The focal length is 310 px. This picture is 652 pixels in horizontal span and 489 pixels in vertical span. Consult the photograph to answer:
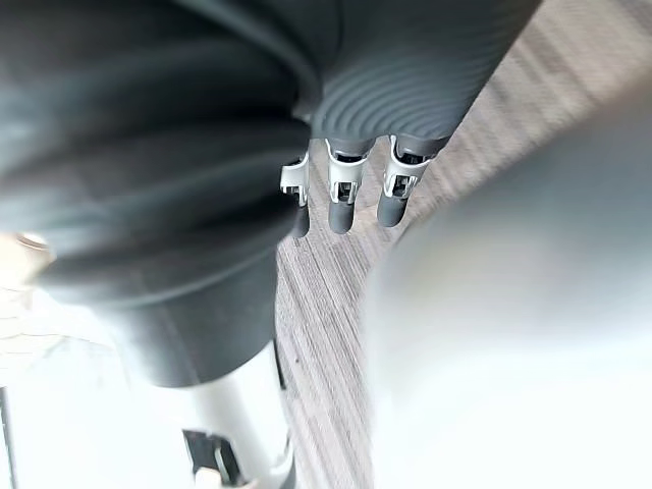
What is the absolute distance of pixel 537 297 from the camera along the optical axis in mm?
150

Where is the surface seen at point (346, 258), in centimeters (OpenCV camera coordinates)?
(5.6, 0.1, 60.7)

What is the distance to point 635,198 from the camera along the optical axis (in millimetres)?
134

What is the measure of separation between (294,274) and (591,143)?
1.825 feet

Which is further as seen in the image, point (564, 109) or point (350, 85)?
point (564, 109)

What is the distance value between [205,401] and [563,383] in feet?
0.510

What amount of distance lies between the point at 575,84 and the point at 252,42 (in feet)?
1.946

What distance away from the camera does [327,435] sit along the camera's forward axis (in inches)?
24.43

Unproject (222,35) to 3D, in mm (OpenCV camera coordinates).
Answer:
(-13, -29, 40)

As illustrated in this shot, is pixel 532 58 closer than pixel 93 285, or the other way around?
pixel 93 285

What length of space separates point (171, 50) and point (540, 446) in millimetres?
193

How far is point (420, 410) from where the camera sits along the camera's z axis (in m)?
0.170

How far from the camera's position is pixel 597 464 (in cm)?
13.0

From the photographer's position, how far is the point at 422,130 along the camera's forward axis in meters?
0.092

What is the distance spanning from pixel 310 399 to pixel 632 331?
59.6 centimetres

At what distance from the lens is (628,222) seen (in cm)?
13.4

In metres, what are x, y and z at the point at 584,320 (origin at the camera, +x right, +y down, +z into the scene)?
(0.119, 0.028, 0.138)

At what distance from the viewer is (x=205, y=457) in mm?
69

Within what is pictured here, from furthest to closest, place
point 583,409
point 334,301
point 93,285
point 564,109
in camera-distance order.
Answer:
point 334,301
point 564,109
point 583,409
point 93,285

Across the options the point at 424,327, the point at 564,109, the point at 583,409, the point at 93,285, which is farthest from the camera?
the point at 564,109

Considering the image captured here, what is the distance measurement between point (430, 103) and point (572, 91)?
1.771 ft

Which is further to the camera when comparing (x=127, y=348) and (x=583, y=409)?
(x=583, y=409)

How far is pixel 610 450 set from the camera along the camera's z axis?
128mm
